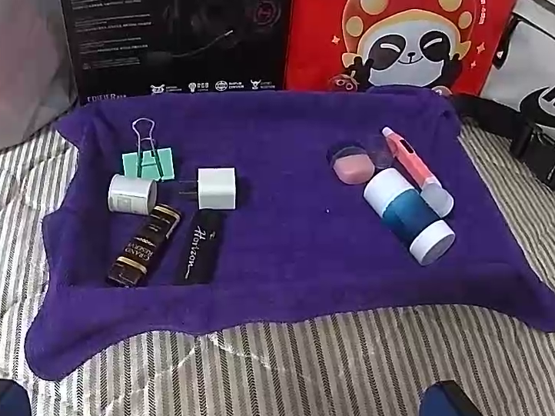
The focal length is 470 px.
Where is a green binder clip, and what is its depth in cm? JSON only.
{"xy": [148, 160], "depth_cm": 38.0}
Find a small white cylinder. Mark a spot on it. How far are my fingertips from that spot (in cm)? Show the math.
Where the fingertips would meet: at (224, 372), depth: about 13.1 cm
Small white cylinder: at (131, 194), depth: about 34.6 cm
Forward = object depth - fingertip depth = 34.6 - 13.1 = 21.5 cm
Right of the fingertips: about -7.0 cm
Down from the fingertips: about -7.6 cm
Total distance = sqrt(forward^2 + right^2 + down^2) = sqrt(21.5^2 + (-7.0)^2 + (-7.6)^2) = 23.9 cm
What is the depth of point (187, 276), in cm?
31.8
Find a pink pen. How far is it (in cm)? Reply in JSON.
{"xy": [409, 160], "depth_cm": 39.6}
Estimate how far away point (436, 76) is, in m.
0.440
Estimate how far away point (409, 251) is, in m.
0.340
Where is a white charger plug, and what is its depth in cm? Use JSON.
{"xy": [215, 187], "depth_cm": 35.2}
